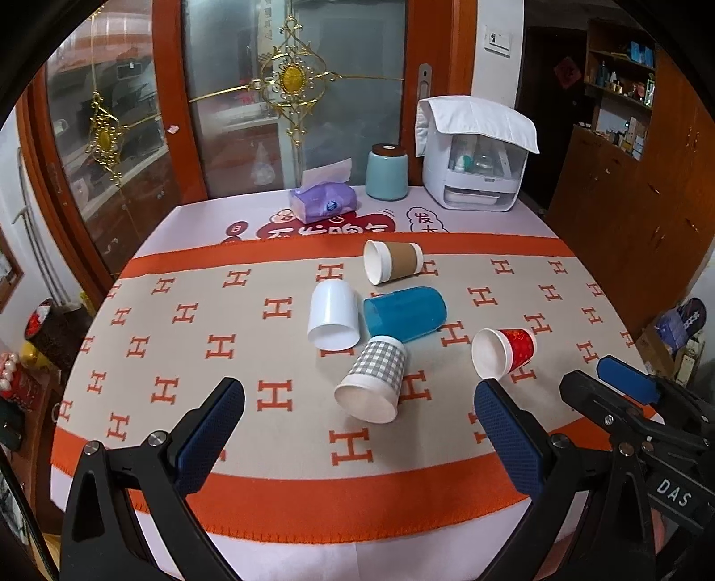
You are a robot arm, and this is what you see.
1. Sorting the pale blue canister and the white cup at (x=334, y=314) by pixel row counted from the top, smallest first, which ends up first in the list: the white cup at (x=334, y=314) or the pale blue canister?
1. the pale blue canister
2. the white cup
1. the pale blue canister
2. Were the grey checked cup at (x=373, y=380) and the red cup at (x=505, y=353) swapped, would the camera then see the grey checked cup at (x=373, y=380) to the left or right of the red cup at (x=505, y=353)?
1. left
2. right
2. right
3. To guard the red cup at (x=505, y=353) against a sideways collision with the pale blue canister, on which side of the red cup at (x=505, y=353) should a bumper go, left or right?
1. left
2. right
1. left
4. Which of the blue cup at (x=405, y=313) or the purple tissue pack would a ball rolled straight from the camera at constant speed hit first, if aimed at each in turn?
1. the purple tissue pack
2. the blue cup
2. the blue cup
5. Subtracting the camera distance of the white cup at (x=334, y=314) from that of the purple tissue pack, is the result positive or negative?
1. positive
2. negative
1. positive
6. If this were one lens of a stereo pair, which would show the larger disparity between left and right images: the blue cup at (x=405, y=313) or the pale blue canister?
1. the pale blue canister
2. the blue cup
2. the blue cup
